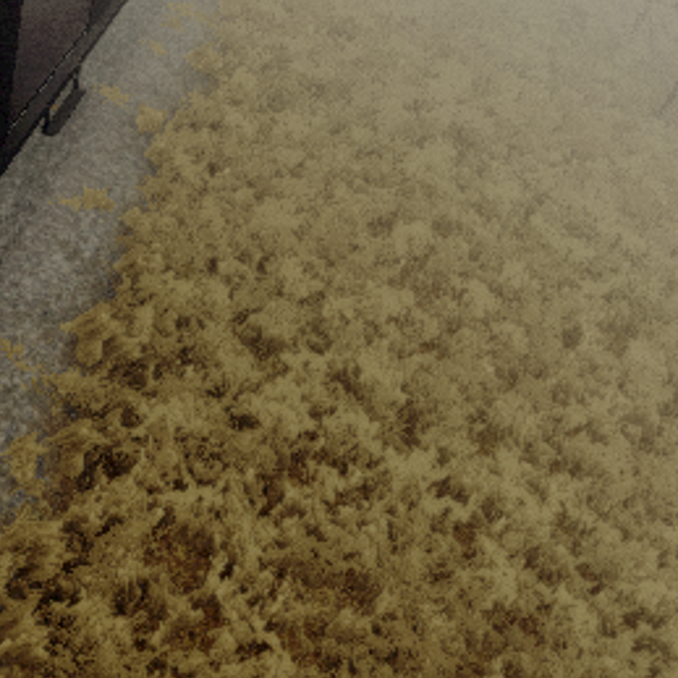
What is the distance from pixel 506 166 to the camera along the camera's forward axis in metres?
13.8

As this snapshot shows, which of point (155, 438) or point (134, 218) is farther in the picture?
point (134, 218)

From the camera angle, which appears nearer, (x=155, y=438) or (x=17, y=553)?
(x=17, y=553)

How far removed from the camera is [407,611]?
24.8 ft

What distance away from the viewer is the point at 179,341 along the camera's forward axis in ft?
29.3

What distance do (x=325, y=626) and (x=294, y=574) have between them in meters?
0.46

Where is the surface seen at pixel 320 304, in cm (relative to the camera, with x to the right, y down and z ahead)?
(-23, -45, 978)

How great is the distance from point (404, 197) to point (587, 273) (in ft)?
10.6

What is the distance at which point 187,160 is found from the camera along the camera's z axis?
34.3 feet

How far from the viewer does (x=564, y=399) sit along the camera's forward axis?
1051cm

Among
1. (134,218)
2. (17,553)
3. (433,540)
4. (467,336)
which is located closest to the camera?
(17,553)

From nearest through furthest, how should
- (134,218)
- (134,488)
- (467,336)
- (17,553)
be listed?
(17,553) < (134,488) < (134,218) < (467,336)

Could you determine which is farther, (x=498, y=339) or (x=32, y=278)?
(x=498, y=339)

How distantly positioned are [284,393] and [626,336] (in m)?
5.51

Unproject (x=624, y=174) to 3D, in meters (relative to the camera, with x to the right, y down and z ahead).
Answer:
(5.22, -3.10, 15.37)

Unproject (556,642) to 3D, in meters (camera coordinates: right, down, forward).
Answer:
(1.82, 2.46, 8.00)

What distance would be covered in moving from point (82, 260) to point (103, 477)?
257 cm

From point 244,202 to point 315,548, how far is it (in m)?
5.17

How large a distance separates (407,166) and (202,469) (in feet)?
21.1

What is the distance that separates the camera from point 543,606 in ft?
27.5

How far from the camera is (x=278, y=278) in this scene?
986 cm

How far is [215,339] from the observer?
865cm

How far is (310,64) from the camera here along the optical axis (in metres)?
13.8
